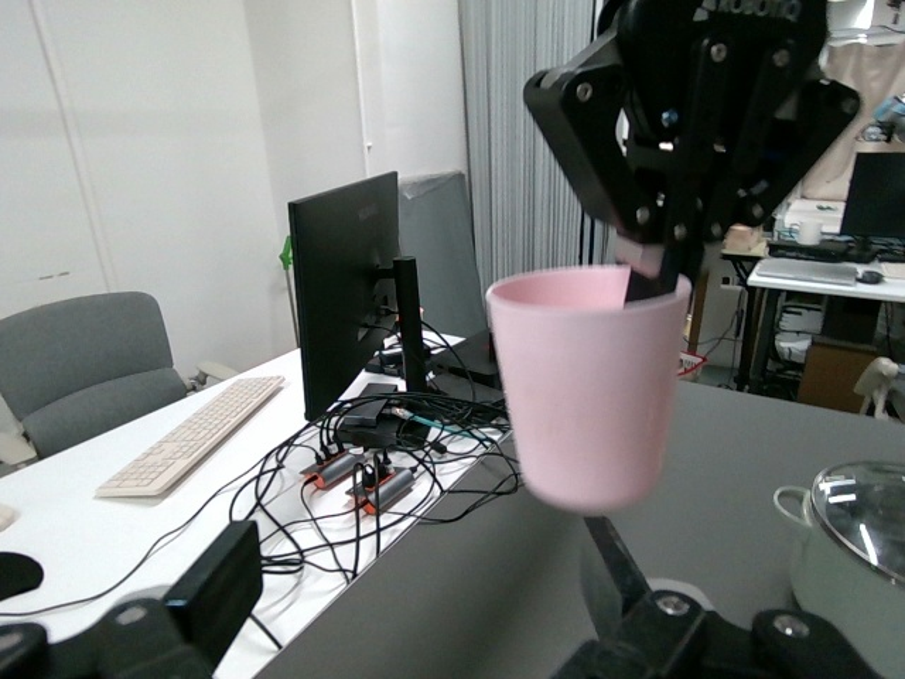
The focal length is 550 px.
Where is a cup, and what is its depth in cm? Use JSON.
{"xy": [588, 360], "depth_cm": 23.6}
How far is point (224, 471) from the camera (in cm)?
95.4
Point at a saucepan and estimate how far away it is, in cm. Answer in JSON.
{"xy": [846, 519], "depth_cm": 57.3}
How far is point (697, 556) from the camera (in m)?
0.72
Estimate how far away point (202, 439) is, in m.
1.03
